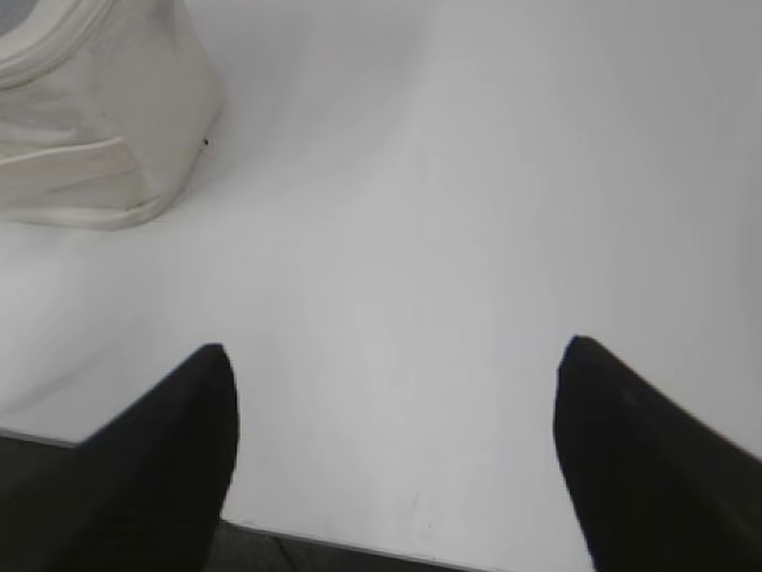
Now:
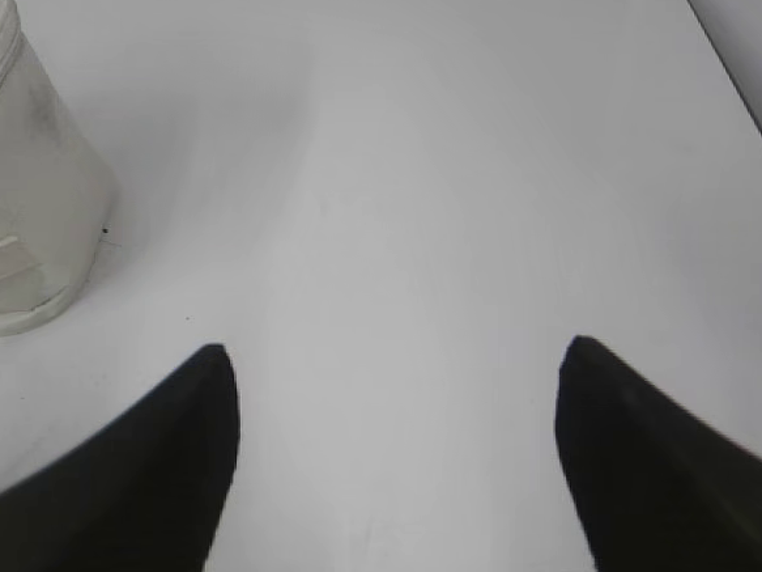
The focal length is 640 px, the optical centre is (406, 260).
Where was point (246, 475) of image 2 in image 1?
[305, 416]
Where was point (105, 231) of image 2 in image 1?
[206, 142]
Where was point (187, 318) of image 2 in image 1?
[272, 246]
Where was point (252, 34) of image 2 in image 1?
out of view
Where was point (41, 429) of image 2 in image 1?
[120, 328]
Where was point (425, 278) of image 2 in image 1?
[518, 251]
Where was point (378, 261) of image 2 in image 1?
[471, 223]
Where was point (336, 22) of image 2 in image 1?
out of view
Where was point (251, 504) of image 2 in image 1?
[306, 445]
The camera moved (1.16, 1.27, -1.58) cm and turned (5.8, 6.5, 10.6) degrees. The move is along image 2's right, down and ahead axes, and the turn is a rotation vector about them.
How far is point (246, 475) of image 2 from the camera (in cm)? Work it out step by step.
Match in image 1: (305, 416)
Lens distortion: small
With the camera's turn undone = (305, 416) rotated by (-5.8, -6.5, -10.6) degrees = (263, 515)
Shift in y = 515 - 475 = 40 px
Pixels from centre = 515 - 260 = 255 px
Depth = (focal length * move down - pixels from centre * move ahead) / shift = (640 * 1.27 - 255 * (-1.58)) / 40 = (812.8 - (-402.9)) / 40 = 1215.7 / 40 = 30.4 cm
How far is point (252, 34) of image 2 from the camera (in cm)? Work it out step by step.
Match in image 1: out of view, so can't triangulate
Depth by eye: about 49.9 cm
